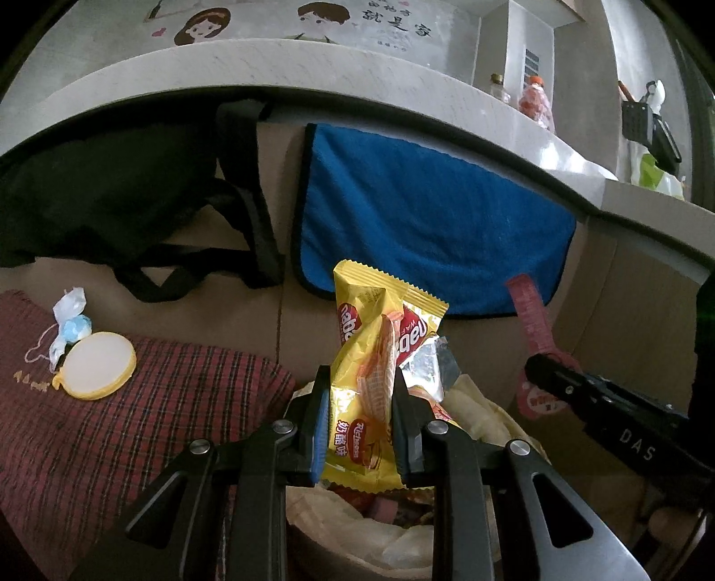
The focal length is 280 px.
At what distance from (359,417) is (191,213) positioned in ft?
0.759

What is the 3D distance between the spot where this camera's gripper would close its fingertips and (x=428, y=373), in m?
0.036

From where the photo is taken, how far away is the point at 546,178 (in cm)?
24.9

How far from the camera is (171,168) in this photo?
0.189m

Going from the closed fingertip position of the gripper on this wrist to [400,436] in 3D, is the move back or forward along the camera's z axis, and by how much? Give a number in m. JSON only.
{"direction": "back", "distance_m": 0.053}

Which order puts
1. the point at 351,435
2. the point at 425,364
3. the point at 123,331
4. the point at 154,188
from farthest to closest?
the point at 123,331 → the point at 154,188 → the point at 425,364 → the point at 351,435

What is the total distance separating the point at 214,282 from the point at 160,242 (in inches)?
3.00

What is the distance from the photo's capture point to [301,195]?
228 millimetres

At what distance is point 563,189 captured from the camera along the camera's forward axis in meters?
0.256

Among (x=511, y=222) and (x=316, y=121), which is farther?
(x=511, y=222)

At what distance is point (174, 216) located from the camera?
21.2 cm

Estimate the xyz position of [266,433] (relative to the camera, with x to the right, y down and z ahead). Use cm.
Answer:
(-2.8, 4.0, 7.4)

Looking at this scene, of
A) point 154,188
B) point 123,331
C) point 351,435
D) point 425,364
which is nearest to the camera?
point 351,435

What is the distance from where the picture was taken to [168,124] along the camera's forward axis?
173 mm

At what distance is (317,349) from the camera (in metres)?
0.313

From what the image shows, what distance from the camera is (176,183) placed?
0.197m

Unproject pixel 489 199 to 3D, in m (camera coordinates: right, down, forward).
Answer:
(0.138, -0.109, 0.254)

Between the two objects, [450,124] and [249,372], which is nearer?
[450,124]

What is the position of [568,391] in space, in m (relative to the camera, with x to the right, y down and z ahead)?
(0.117, 0.050, 0.114)

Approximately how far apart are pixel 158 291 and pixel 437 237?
303mm

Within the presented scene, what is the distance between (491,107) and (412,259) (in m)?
0.182

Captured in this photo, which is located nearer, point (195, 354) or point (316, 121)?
point (316, 121)

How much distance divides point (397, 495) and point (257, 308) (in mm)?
293

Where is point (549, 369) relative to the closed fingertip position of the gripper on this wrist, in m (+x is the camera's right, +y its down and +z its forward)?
(0.115, 0.006, 0.002)

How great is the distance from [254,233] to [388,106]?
0.519 ft

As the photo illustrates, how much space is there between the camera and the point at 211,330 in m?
0.282

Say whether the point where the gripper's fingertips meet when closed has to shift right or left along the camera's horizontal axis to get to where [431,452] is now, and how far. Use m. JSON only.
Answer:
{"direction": "right", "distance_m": 0.022}
